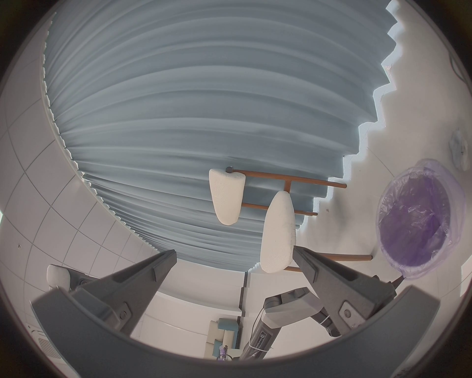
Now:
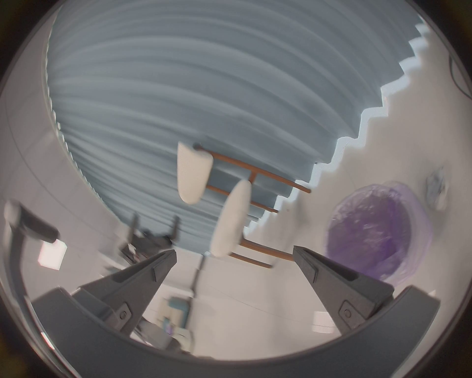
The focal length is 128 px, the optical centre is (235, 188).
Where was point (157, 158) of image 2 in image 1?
[189, 188]
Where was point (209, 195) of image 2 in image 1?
[247, 213]
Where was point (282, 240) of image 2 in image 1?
[328, 242]
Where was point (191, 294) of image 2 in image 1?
[240, 313]
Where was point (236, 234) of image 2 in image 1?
[290, 247]
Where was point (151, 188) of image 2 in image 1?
[187, 217]
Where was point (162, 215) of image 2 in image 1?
[203, 240]
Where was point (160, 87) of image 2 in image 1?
[179, 122]
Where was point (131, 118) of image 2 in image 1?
[155, 156]
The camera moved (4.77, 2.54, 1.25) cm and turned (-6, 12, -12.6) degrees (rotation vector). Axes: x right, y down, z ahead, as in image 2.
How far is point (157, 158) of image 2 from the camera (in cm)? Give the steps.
Same point in image 1: (189, 188)
Lens distortion: too large to triangulate
Estimated depth: about 83.2 cm
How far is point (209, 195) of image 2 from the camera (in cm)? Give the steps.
Same point in image 1: (247, 213)
Lens distortion: small
With the camera's turn undone = (247, 213) rotated by (6, -12, 12.6) degrees = (216, 199)
Shift in x = 216 - 209 = 7 px, too small to triangulate
Estimated depth: about 102.8 cm
